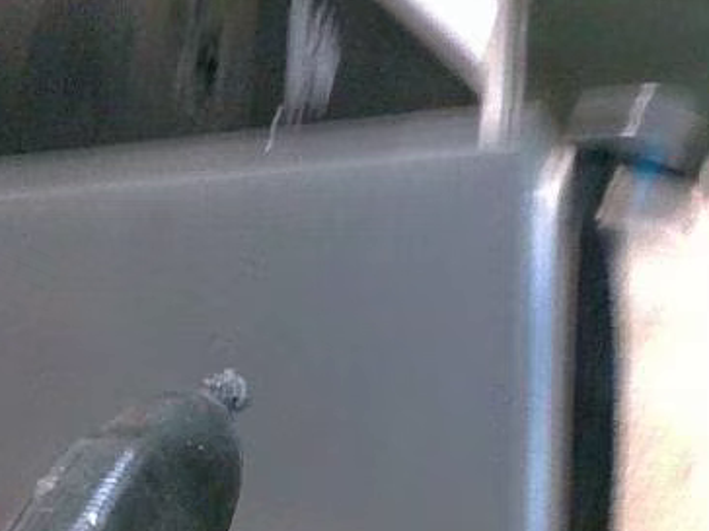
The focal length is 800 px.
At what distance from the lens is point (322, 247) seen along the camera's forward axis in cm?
25.7

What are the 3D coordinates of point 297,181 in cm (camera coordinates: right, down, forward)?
(-1.8, -2.6, 26.5)

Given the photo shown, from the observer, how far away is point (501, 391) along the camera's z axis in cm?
22.2

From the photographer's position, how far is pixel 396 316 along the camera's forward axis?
0.241 m

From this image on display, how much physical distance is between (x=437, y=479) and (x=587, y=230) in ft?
0.280

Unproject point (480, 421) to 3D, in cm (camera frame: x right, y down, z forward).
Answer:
(3.7, 4.6, 22.4)

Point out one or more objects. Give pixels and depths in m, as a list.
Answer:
- door (371, 461): 0.238 m

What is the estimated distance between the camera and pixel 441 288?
0.235 meters

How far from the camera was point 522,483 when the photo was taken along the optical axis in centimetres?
21.6

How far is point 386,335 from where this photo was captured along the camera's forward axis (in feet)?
0.792

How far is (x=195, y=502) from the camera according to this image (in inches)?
3.23

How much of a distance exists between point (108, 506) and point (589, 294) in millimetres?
180

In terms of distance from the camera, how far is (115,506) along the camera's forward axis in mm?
68
